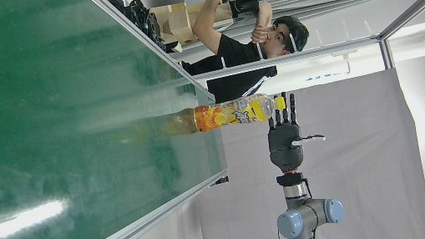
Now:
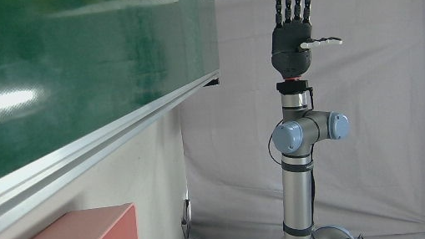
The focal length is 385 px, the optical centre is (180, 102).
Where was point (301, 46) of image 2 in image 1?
[293, 144]
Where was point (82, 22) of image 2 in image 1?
[128, 165]
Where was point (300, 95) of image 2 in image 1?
[298, 186]
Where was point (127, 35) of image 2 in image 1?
[150, 164]
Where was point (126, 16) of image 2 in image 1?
[149, 153]
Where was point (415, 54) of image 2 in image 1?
[399, 140]
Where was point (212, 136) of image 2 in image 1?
[229, 230]
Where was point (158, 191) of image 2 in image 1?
out of view
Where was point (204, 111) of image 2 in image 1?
[219, 206]
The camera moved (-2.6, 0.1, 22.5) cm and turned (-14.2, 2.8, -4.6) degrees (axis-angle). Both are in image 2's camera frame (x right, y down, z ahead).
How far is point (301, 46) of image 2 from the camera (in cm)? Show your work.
In image 1: (293, 144)
Lens distortion: small
Corrected for the turn = (293, 144) rotated by (14.2, -2.8, 4.6) degrees = (273, 56)
Shift in x = 273 - 301 = -28 px
Pixels from centre = 273 - 180 = 93 px
Depth = (focal length * move right - pixels from centre * move ahead) / shift = (385 * (-2.6) - 93 * 22.5) / (-28) = (-1001 - 2092.5) / (-28) = -3093.5 / (-28) = 110.5 cm
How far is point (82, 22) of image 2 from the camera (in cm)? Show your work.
In image 1: (128, 165)
Lens distortion: small
Corrected for the turn = (128, 165) rotated by (14.2, -2.8, 4.6) degrees = (108, 64)
Shift in y = 64 - 22 = 42 px
Pixels from centre = 64 - 102 = -38 px
Depth = (focal length * move down - pixels from centre * move ahead) / shift = (385 * 0.1 - (-38) * 22.5) / 42 = (38.5 - (-855)) / 42 = 893.5 / 42 = 21.3 cm
